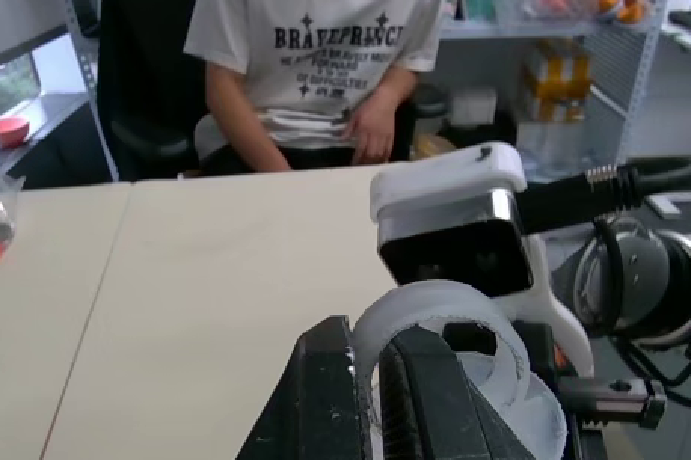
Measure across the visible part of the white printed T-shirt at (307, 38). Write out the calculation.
Physical size ≈ 47.6 cm
Opposite edges: (187, 38), (438, 38)
Apparent size = 438 − 187 = 251 px
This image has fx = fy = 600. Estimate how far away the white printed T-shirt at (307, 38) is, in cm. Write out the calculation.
Depth = focal length × physical size ÷ apparent size = 600 × 47.6 ÷ 251 = 113.8 cm
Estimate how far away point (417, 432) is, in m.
0.070
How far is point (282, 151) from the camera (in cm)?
114.5
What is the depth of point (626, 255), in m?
0.276
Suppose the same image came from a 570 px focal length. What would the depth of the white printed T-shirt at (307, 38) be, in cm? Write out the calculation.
Depth = focal length × physical size ÷ apparent size = 570 × 47.6 ÷ 251 = 108.1 cm
